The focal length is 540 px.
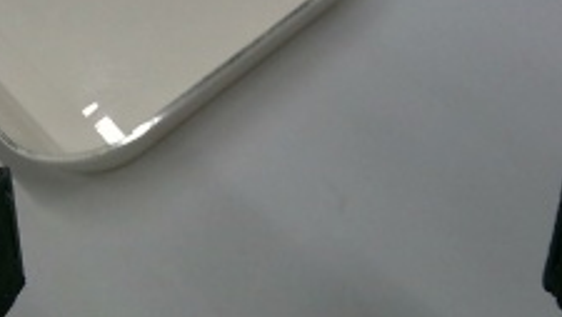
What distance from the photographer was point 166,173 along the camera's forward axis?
0.537 ft

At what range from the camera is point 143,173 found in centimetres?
16.4

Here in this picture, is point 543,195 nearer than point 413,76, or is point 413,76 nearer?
point 543,195

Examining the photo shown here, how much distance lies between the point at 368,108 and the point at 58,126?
0.329ft

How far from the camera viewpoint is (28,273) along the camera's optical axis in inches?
5.79

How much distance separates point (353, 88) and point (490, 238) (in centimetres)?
6.2

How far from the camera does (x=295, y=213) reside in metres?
0.15

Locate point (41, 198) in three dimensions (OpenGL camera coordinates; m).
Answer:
(-0.073, -0.012, -0.160)

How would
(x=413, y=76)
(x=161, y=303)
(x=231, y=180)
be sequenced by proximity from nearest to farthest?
(x=161, y=303)
(x=231, y=180)
(x=413, y=76)

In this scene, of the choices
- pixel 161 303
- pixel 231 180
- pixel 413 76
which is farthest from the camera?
pixel 413 76

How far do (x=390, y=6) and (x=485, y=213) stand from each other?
0.09 meters

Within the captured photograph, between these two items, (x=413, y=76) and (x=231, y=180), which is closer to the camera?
(x=231, y=180)

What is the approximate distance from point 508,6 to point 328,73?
7.0 cm

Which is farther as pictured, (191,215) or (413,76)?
(413,76)

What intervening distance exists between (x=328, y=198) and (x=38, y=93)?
105mm

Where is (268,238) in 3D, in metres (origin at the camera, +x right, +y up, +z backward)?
(-0.004, -0.022, -0.151)

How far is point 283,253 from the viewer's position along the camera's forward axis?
149mm

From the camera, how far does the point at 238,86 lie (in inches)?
7.15

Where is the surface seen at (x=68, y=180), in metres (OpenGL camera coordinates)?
(-0.066, -0.007, -0.163)

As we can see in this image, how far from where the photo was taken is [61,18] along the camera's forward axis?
200 millimetres

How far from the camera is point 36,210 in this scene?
0.517ft

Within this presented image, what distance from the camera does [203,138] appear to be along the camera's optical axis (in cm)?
17.1

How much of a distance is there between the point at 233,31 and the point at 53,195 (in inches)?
3.28
